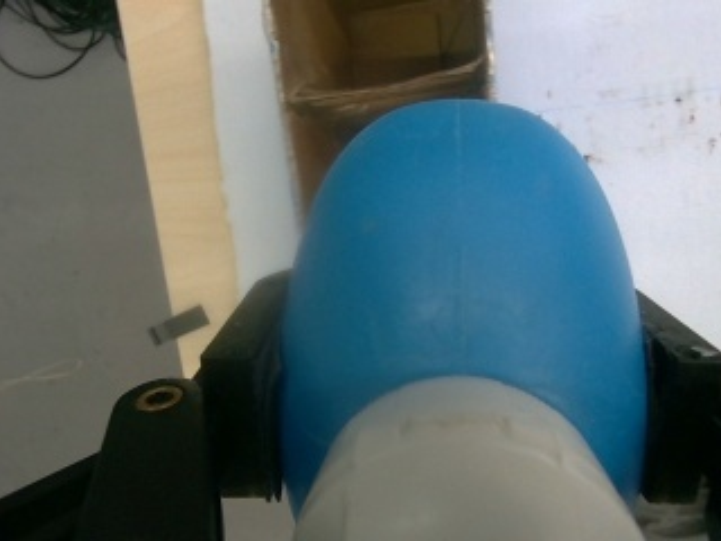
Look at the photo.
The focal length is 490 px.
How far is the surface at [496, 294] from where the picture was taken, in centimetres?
6.9 cm
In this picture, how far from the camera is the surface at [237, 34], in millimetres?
420 mm
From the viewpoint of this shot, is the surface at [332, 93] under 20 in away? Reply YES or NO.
YES
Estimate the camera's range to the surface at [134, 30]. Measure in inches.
17.6 in
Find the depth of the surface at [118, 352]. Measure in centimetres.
125.8 cm
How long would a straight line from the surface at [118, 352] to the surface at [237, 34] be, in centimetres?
105.8 cm
